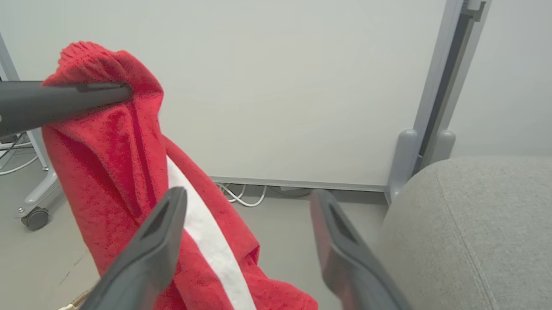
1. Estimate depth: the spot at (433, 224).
37.1 centimeters
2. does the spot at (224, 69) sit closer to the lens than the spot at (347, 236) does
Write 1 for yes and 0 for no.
0
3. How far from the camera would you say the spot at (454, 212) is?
36.1 centimeters
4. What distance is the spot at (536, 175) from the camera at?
38.6 centimeters
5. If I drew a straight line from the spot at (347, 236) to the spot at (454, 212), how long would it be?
33.3 centimeters
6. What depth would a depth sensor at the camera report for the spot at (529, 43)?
61.7 centimeters
